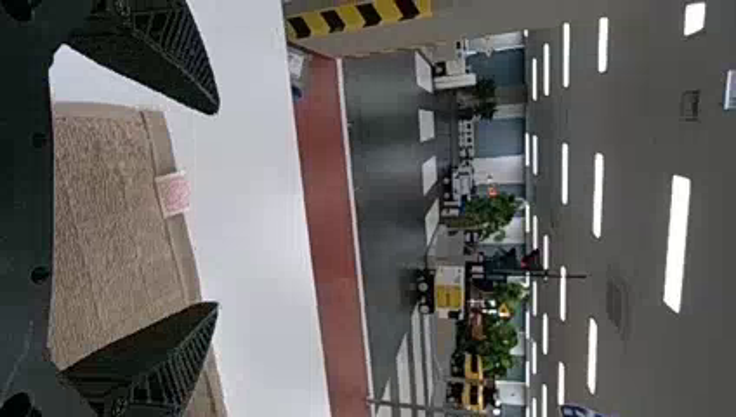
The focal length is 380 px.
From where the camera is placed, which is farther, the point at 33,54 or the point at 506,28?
the point at 506,28

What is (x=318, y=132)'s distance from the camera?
2491 mm

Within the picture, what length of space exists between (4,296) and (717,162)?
3.828 m

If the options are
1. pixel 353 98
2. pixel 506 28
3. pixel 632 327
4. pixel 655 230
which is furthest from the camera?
pixel 632 327

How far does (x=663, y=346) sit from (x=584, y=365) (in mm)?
3313

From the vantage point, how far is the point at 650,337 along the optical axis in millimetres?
3940

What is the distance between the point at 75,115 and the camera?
0.193 meters

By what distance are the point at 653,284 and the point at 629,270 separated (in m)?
0.644

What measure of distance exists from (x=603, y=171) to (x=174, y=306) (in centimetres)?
630.1

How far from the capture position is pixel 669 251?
3.444 m

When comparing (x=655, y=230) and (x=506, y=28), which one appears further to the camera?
(x=655, y=230)

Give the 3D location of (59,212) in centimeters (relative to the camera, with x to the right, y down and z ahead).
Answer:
(-15.3, 0.3, 18.4)

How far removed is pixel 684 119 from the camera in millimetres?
3170

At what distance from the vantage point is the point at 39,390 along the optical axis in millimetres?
105

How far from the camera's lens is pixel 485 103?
12.469 meters

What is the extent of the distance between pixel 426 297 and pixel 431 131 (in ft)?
11.595

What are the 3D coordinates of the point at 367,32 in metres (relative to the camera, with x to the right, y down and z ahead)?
(-0.006, -0.935, 2.004)

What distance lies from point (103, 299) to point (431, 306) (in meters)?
5.777

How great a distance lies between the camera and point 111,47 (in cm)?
14.0

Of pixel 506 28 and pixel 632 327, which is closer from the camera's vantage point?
pixel 506 28

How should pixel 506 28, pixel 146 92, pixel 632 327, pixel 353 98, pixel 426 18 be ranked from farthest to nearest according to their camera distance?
1. pixel 632 327
2. pixel 353 98
3. pixel 506 28
4. pixel 426 18
5. pixel 146 92

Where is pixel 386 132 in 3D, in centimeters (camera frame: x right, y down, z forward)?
(20.2, -82.9, 422.2)

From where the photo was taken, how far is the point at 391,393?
162.14 inches
